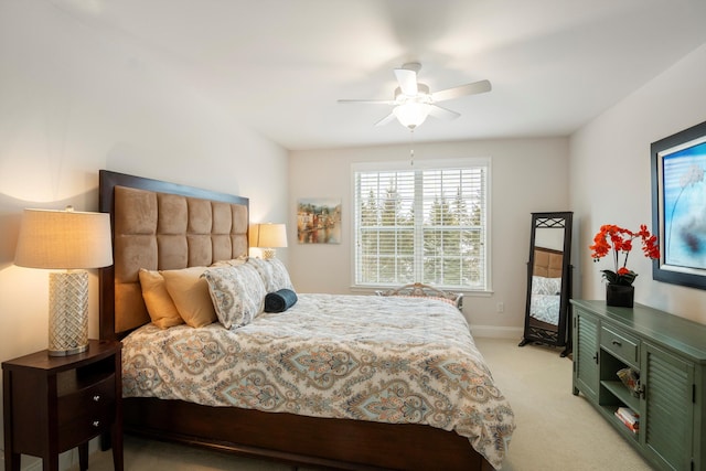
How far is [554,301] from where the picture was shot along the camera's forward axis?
4176mm

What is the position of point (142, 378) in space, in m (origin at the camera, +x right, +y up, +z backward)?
(-1.25, -0.86, -2.13)

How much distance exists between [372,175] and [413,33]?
2872 millimetres

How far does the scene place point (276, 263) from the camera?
347 cm

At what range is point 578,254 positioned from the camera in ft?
14.0

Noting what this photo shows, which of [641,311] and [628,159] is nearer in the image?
[641,311]

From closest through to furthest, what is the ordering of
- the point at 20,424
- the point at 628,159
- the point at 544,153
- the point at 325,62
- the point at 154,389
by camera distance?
the point at 20,424, the point at 154,389, the point at 325,62, the point at 628,159, the point at 544,153

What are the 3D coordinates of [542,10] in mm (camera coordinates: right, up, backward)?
(1048, 1247, -1983)

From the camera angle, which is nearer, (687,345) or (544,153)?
(687,345)

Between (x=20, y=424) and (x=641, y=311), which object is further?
(x=641, y=311)

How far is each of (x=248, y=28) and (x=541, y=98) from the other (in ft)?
8.50

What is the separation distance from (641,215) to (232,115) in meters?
3.86

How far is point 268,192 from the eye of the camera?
4586 mm

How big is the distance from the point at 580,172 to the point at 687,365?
294 centimetres

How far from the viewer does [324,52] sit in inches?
96.0

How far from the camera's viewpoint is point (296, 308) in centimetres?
305

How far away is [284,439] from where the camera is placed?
2035mm

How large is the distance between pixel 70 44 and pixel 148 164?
83 cm

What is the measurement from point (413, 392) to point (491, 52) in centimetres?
223

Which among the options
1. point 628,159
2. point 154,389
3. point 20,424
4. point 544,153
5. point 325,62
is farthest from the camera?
point 544,153

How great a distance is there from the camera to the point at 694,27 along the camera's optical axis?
214 cm

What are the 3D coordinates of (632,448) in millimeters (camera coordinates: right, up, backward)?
(1788, -1362, -2289)

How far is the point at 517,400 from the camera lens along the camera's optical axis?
2.93 metres
